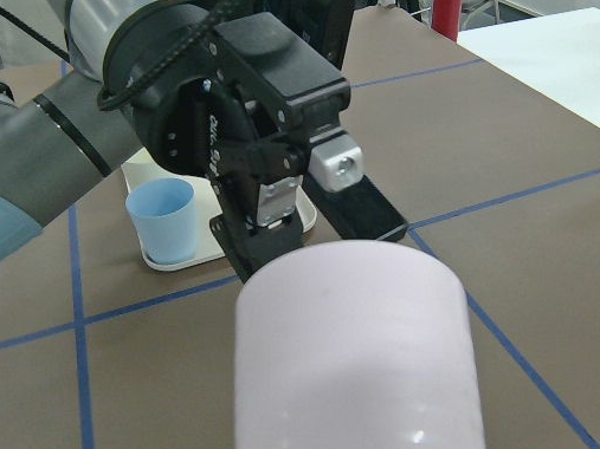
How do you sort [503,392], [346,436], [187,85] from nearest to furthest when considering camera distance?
1. [346,436]
2. [187,85]
3. [503,392]

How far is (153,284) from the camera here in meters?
0.639

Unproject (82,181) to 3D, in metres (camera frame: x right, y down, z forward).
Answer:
(-0.156, -0.031, 0.394)

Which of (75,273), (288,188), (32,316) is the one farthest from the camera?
(75,273)

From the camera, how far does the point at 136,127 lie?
0.299m

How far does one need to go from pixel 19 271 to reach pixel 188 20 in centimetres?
49.5

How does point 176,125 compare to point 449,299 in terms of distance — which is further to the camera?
point 176,125

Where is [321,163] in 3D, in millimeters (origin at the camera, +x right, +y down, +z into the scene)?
(10, -27, 244)

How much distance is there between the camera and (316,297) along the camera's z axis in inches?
5.77

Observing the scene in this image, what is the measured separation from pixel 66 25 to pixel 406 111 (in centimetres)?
69.5

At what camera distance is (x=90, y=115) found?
1.252 feet

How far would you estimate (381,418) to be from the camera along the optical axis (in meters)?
0.129

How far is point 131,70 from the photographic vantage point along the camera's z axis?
292 mm

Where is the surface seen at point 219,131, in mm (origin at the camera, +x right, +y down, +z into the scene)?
(-44, -51, 297)

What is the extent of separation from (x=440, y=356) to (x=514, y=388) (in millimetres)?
415

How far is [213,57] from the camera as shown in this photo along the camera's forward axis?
274 mm

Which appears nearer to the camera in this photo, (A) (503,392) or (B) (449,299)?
(B) (449,299)

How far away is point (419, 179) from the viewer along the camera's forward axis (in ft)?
2.537

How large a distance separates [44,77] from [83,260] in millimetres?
615

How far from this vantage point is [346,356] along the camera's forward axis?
0.446 ft

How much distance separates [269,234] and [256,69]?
0.376ft

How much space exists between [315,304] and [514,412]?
16.41 inches

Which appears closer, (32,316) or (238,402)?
(238,402)
